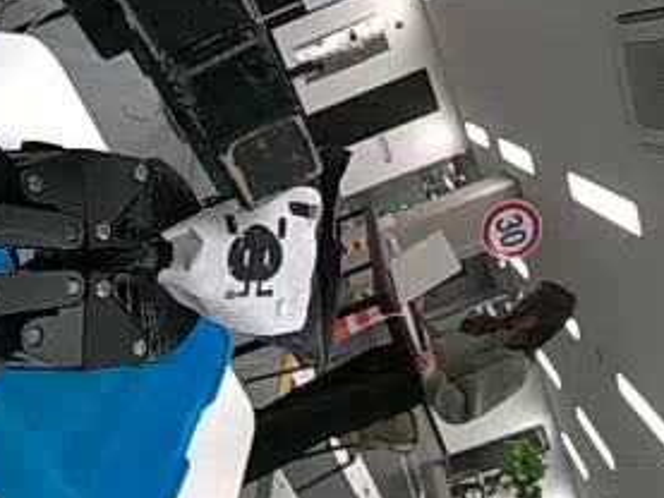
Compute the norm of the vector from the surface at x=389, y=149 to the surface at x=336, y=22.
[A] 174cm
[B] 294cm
A
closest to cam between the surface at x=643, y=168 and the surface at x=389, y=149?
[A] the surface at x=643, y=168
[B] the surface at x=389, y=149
A
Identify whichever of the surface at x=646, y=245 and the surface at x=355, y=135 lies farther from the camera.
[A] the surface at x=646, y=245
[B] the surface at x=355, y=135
B
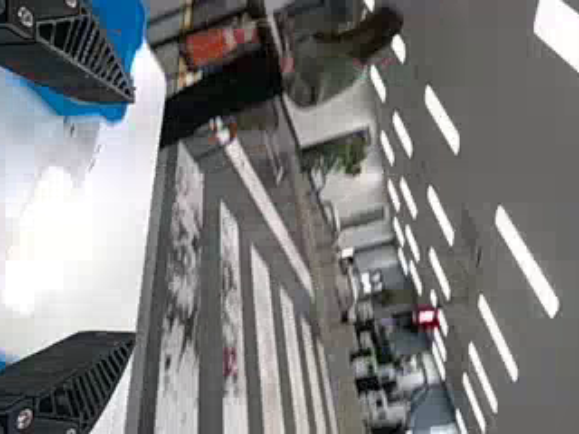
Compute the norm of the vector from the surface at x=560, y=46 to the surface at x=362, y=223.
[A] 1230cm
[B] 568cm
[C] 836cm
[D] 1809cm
B
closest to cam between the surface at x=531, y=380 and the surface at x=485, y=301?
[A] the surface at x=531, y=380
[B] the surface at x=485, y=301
A
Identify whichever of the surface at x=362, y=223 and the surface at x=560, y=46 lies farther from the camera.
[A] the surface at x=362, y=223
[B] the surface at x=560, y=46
A
